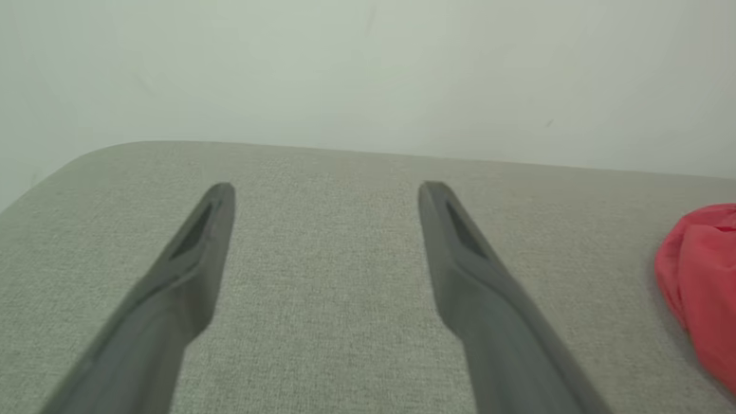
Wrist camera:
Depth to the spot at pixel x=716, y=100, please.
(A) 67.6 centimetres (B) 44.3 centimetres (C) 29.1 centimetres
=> A
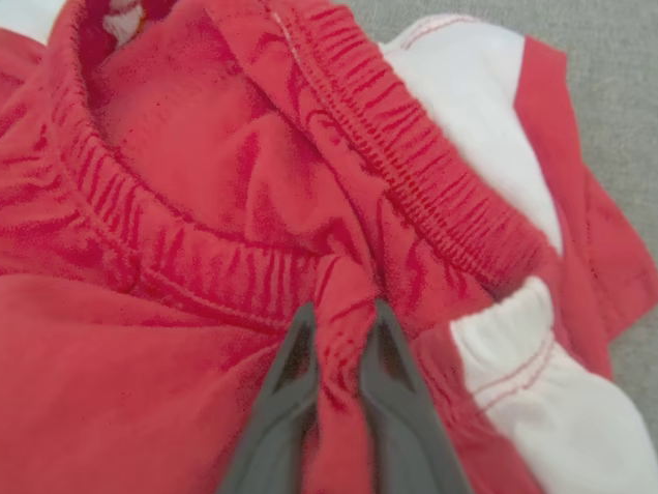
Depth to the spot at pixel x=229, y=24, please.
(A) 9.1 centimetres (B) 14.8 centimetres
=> B
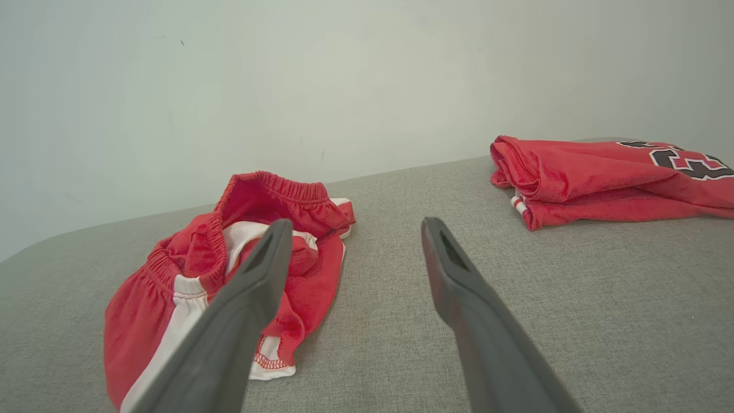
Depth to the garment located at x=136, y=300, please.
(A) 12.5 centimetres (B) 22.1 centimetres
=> B
